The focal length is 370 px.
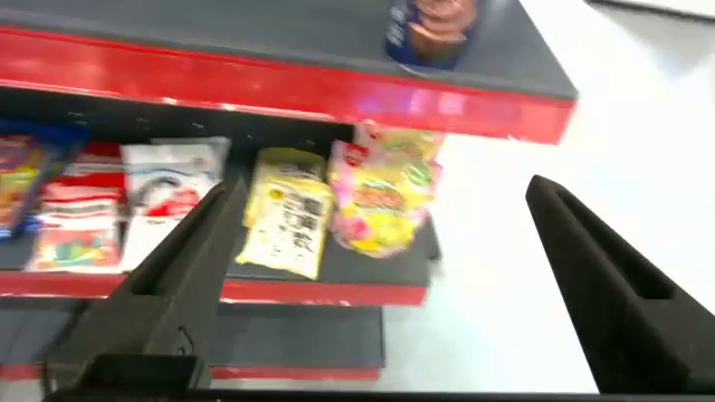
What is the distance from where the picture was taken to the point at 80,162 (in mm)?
662

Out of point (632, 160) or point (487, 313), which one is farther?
point (632, 160)

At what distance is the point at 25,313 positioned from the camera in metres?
0.88

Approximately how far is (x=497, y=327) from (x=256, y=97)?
1145 millimetres

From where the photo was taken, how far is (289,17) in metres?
0.32

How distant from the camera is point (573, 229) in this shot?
98 mm

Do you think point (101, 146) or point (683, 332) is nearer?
point (683, 332)

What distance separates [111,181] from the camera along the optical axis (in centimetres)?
62.0

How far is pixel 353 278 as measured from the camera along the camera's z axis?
645mm

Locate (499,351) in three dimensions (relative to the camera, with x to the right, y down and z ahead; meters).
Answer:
(0.439, 0.459, 1.139)

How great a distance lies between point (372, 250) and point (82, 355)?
607 millimetres

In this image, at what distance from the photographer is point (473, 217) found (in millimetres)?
1408

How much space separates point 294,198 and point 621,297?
0.63 meters

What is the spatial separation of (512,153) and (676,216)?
0.80 m

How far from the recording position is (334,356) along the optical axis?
3.142ft

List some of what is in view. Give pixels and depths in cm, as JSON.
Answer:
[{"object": "green-pink bag", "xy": [384, 191], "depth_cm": 58.1}]

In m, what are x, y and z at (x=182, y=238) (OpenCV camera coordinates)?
(-0.044, 0.009, 0.093)

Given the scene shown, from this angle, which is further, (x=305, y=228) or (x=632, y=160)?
(x=632, y=160)
